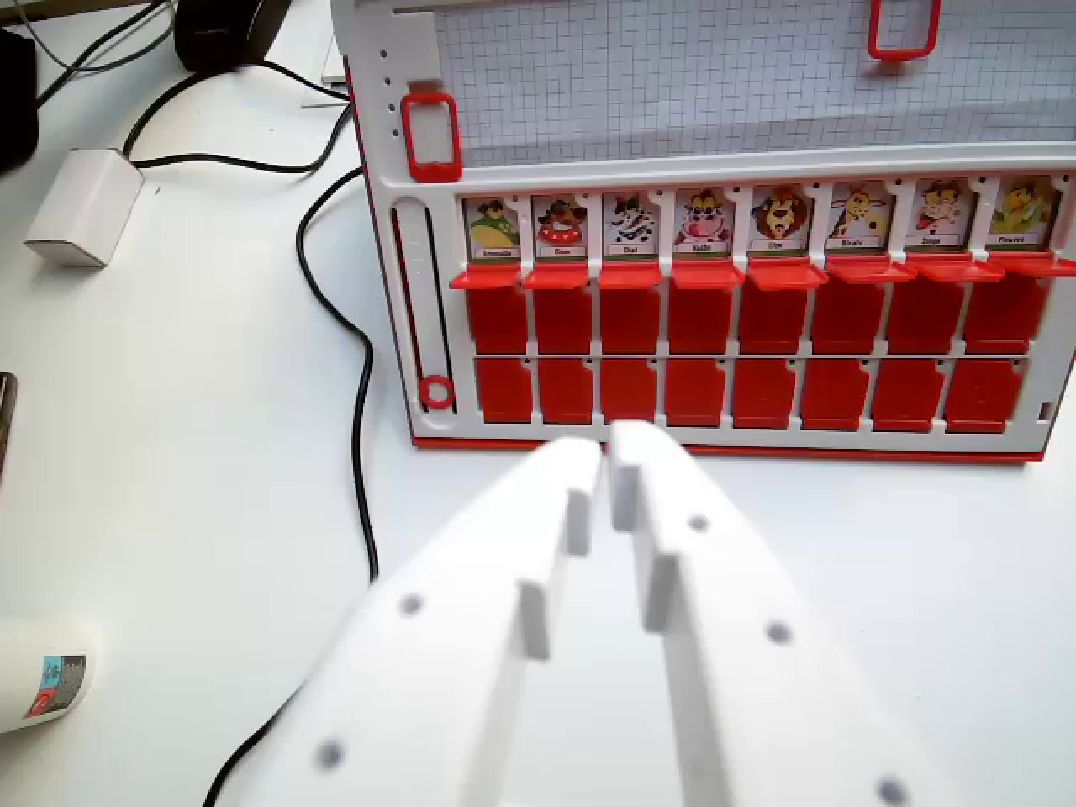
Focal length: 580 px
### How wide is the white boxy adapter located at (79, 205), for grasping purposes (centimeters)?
That'd be about 5.9 cm.

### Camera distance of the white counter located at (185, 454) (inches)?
About 13.1 in from the camera.

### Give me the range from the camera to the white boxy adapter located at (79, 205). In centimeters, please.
That's 39.7 cm.

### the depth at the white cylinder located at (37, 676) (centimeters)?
It's roughly 25.6 cm from the lens.

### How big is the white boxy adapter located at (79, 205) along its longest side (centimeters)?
Roughly 9.1 cm at its longest.

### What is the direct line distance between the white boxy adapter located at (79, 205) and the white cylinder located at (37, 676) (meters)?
Around 0.303 m.

